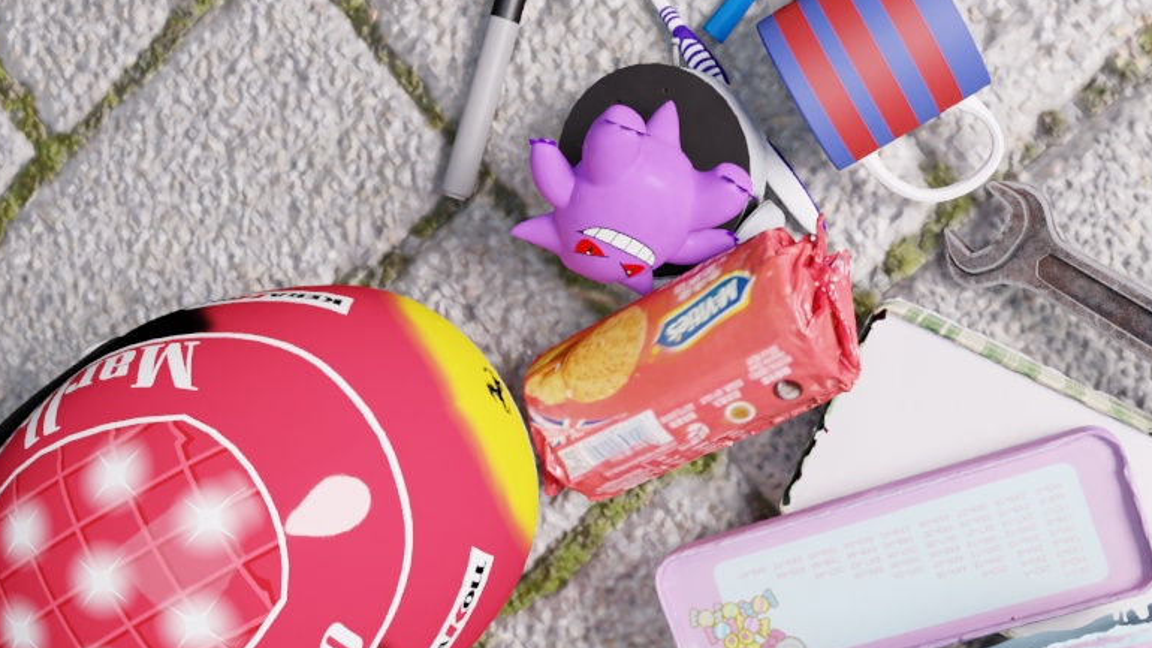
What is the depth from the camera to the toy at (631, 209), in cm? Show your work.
Edges: (537, 187), (753, 189)
True size across the line of sight ≈ 9.3 cm
Size in the image = sqrt((753 - 537)^2 + (189 - 187)^2) = 216 px
Focal length ≈ 1370 px
Distance from the camera = focal length * true size / size in the image = 1370 * 9.3 / 216 = 59.0 cm
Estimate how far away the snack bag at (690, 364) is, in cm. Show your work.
Edges: (530, 432), (850, 289)
True size across the line of sight ≈ 15.6 cm
Size in the image = sqrt((850 - 530)^2 + (432 - 289)^2) = 350 px
Distance from the camera = focal length * true size / size in the image = 1370 * 15.6 / 350 = 61.1 cm
